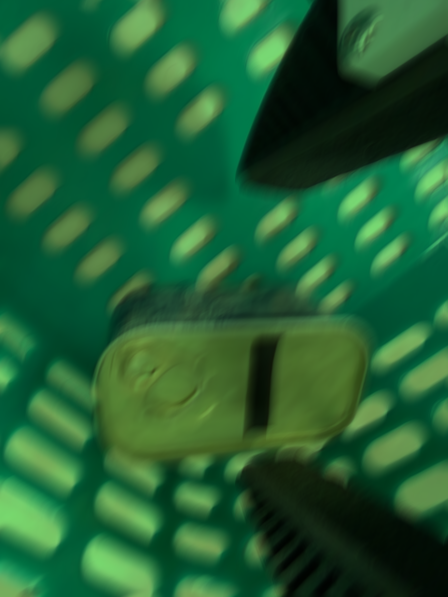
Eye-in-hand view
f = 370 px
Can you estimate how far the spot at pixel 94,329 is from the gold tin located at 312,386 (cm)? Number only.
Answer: 9.9
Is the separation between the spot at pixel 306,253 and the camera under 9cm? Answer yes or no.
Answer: No.
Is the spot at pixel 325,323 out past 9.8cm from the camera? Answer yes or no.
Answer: Yes.
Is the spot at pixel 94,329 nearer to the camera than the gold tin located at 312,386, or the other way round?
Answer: gold tin located at 312,386
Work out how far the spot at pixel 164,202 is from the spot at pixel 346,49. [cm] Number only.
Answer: 10.3
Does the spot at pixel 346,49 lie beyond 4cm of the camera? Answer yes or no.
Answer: Yes.
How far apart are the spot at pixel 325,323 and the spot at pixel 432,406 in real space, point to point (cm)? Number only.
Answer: 5.6
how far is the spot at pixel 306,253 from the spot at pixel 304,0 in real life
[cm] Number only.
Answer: 10.1
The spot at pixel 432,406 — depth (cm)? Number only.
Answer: 14.0
